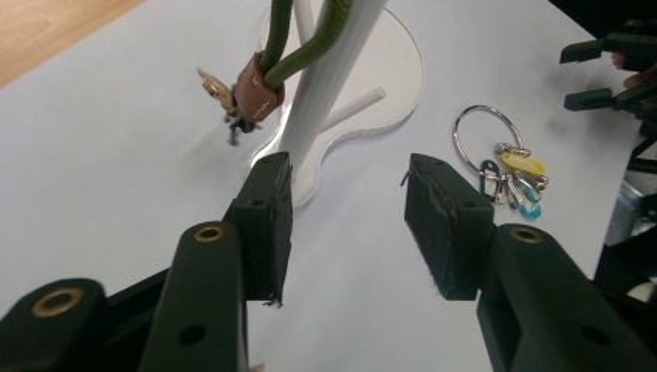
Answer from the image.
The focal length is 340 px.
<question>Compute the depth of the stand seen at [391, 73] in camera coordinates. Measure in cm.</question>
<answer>33 cm</answer>
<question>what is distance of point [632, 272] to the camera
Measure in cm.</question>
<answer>48 cm</answer>
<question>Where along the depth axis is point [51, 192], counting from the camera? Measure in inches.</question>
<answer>9 in</answer>
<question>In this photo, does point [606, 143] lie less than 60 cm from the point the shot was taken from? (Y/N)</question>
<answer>Y</answer>
